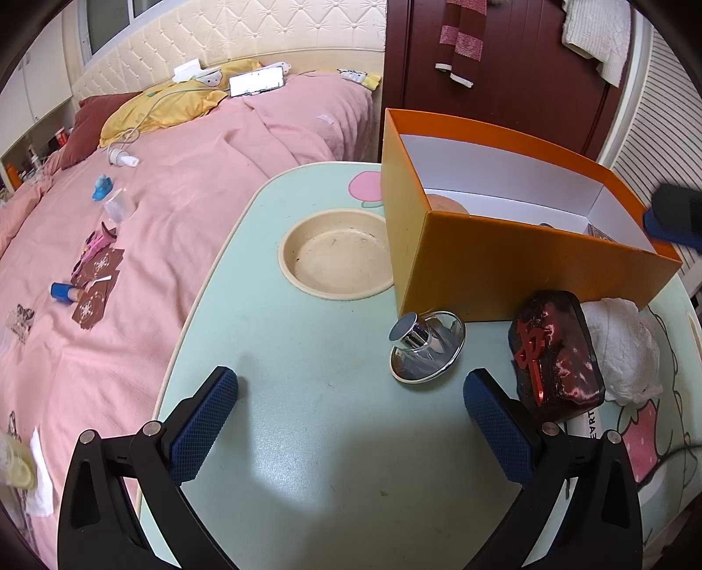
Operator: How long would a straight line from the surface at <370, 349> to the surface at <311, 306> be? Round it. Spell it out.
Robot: four centimetres
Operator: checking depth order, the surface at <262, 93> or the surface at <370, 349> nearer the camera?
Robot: the surface at <370, 349>
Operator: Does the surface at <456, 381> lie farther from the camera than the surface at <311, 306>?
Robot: no
